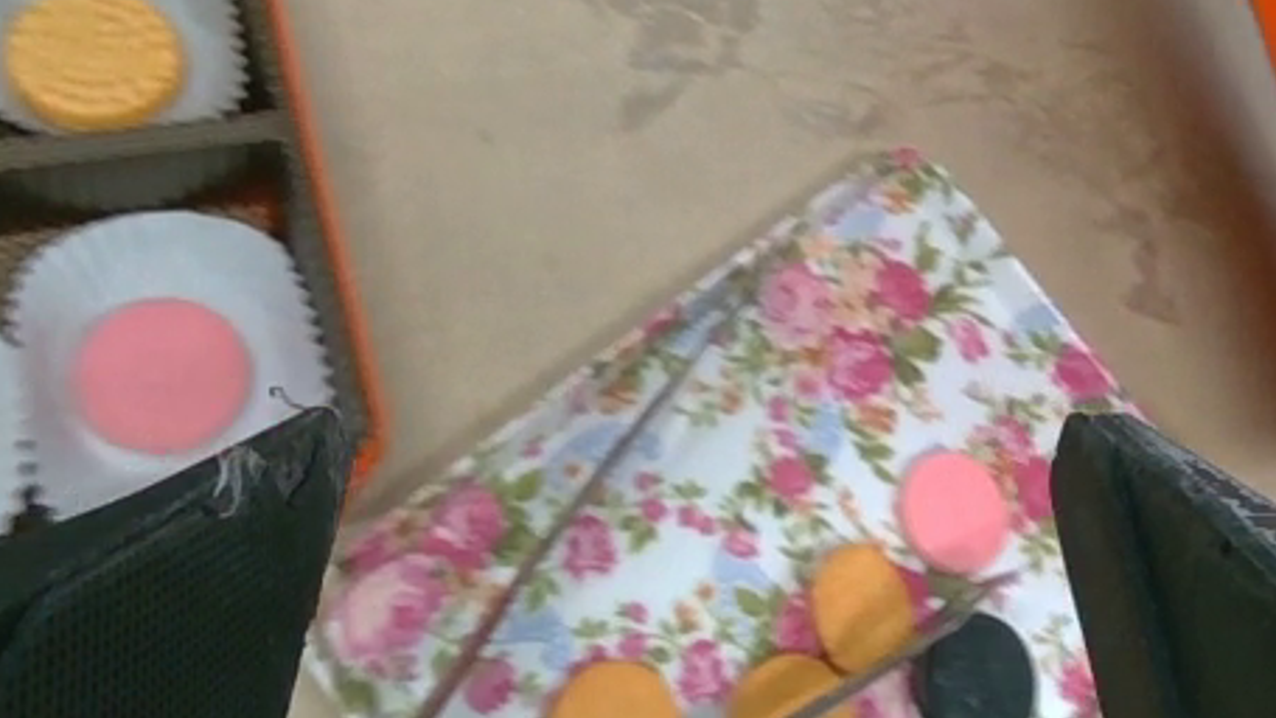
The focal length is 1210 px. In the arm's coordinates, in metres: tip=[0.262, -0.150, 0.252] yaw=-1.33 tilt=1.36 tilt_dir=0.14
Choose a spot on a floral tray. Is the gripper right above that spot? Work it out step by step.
Floral tray: at (898, 351)
Going straight down, the gripper lands at: (390, 698)
Gap right in the picture ≈ 0.167 m
Gap up in the picture ≈ 0.136 m
Picture right, in the arm's axes = (cos(yaw), sin(yaw)) = (cos(-1.33), sin(-1.33)) = (0.238, -0.971)
Picture up, in the arm's axes = (-sin(yaw), cos(yaw)) = (0.971, 0.238)
Move = gap right × picture right + gap up × picture up = 0.167 × (0.238, -0.971) + 0.136 × (0.971, 0.238) = (0.172, -0.130) m
New position = tip + move = (0.262, -0.150) + (0.172, -0.130) = (0.434, -0.280) m
Length of the move = √(0.172² + (-0.130)²) = 0.216 m
Lined up (within 0.02 m)? 0.216 ≥ 0.02, so no
